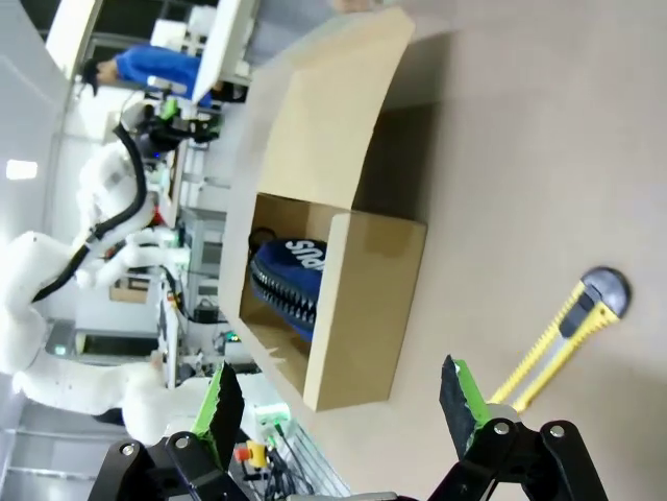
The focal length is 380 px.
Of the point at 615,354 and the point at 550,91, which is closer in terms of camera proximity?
the point at 615,354

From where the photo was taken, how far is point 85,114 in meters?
4.53

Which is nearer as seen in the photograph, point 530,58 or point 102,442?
point 530,58

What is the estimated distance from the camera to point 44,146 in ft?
12.20

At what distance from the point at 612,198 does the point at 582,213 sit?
0.03 meters

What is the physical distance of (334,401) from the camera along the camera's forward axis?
0.34m

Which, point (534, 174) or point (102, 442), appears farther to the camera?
point (102, 442)

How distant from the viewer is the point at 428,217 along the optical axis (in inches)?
13.57

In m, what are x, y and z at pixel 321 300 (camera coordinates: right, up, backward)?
(-0.010, -0.033, -0.321)

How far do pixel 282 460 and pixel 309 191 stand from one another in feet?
2.40

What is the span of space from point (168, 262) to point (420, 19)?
2061mm

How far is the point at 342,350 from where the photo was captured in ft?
1.08

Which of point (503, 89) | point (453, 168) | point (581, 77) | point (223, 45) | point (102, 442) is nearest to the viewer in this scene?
point (581, 77)

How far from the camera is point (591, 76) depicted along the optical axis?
0.20 meters

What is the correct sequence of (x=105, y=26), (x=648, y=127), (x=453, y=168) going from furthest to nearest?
(x=105, y=26) → (x=453, y=168) → (x=648, y=127)

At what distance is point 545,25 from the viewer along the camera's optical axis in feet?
0.75

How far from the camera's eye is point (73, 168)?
462.5cm

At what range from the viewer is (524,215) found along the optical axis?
0.26m

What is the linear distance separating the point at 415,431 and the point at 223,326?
7.202 feet

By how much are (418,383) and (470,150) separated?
0.22 meters

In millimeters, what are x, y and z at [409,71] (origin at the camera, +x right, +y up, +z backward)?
(83, 208, -378)

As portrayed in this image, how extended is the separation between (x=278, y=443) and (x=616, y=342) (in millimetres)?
811

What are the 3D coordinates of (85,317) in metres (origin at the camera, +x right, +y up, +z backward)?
(-3.729, -0.860, -4.830)
